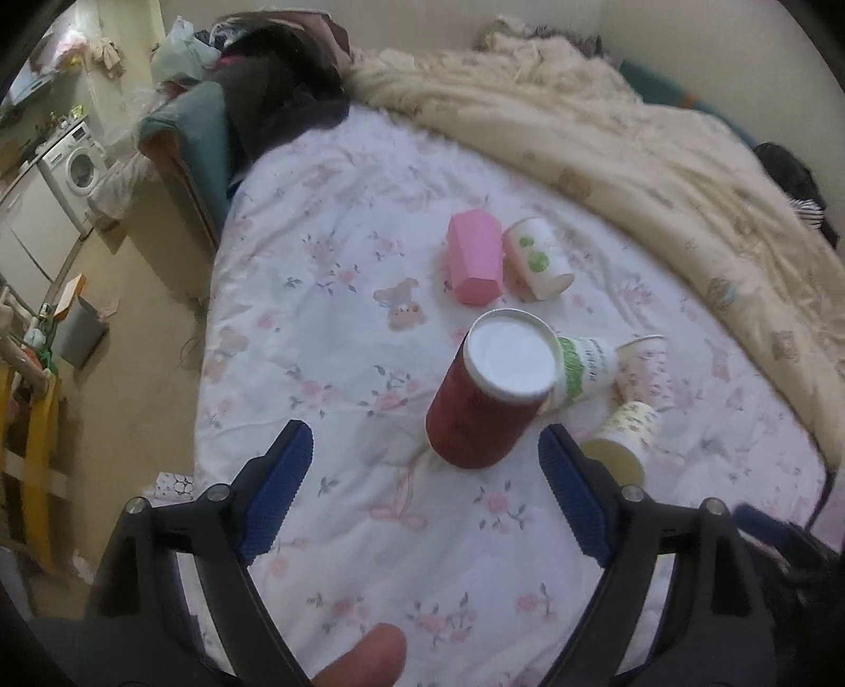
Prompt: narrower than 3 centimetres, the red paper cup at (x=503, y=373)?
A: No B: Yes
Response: A: No

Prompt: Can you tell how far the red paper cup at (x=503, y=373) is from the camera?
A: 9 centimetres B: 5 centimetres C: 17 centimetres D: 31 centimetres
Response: C: 17 centimetres

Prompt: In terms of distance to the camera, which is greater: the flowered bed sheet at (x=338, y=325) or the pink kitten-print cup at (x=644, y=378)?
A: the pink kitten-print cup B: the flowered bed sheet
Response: B: the flowered bed sheet

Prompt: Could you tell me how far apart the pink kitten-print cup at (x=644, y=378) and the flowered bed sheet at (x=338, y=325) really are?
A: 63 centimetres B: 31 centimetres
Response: B: 31 centimetres

